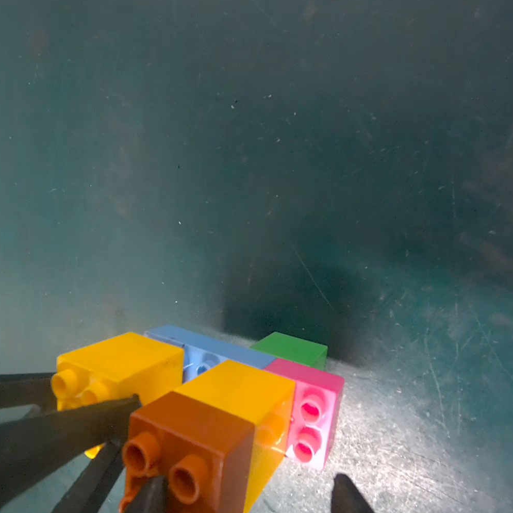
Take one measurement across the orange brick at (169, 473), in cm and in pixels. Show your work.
Physical span ≈ 3.4 cm
Edges: (125, 463), (246, 492)
Span in pixels = √((246 − 125)² + (492 − 463)²) = 124 px
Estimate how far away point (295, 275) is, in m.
0.182
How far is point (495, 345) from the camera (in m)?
0.152
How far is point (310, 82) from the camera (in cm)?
16.9
